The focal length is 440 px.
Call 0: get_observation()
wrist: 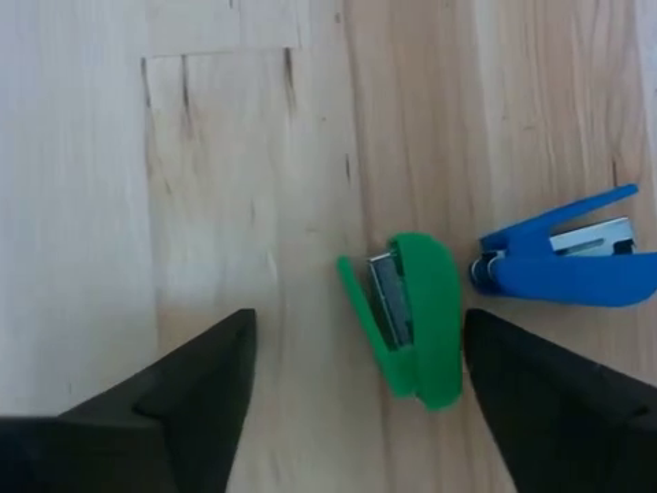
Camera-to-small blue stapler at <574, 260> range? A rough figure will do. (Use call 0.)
About 0.10 meters.
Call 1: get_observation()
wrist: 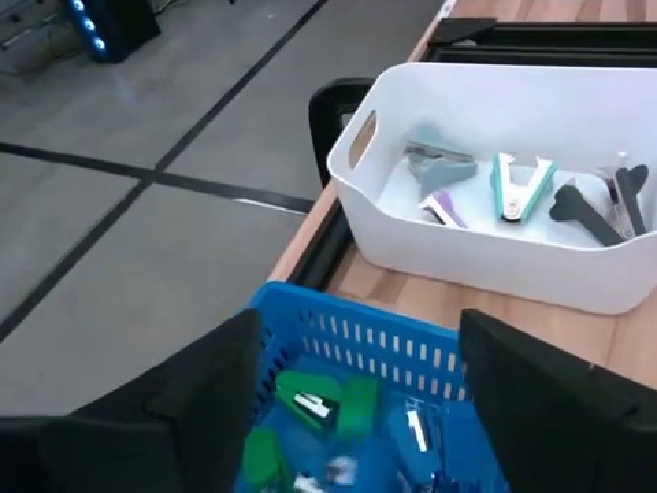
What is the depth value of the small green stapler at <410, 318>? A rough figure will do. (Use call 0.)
About 0.10 meters.
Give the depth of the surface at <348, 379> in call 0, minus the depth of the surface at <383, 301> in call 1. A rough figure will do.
-0.18 meters.
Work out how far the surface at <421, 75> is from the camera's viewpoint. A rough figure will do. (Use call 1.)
About 0.33 meters.
